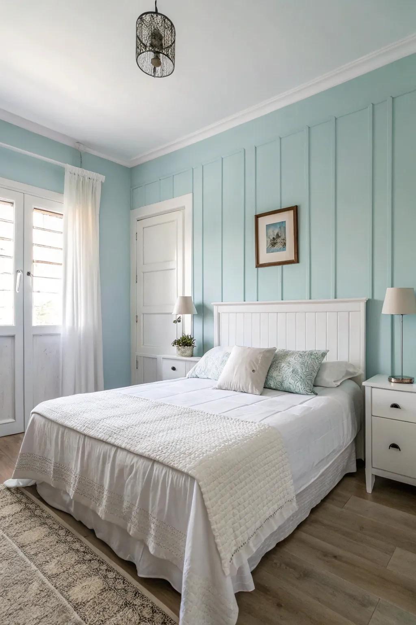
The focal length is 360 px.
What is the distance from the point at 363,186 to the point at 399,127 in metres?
0.44

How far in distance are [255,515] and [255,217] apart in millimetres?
2559

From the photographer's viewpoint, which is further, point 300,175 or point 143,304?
point 143,304

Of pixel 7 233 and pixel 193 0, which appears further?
pixel 7 233

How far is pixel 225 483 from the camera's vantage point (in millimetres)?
1314

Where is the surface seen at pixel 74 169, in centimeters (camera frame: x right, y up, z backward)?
(-142, 152, -378)

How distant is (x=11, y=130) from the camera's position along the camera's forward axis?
3391mm

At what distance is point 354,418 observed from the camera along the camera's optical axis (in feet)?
7.74

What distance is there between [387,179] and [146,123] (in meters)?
2.35

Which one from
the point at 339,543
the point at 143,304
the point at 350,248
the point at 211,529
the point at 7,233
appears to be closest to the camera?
the point at 211,529

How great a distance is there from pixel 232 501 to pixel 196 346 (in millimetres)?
2513

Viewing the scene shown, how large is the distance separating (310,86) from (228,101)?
28.0 inches

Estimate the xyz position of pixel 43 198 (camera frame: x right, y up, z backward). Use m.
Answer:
(-1.69, 1.16, -3.64)

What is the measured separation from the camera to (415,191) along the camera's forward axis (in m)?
2.48

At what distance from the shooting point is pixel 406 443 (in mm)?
2104

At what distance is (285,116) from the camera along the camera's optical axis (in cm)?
314

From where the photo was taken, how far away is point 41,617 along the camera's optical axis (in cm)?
131

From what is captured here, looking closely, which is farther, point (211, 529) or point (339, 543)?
point (339, 543)

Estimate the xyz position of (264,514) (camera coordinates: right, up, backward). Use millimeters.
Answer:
(226, -805, -1418)

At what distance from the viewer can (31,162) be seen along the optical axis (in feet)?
11.7

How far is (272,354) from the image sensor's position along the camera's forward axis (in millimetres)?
2607

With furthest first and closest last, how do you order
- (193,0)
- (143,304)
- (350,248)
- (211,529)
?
(143,304) → (350,248) → (193,0) → (211,529)

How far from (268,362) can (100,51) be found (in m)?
2.54
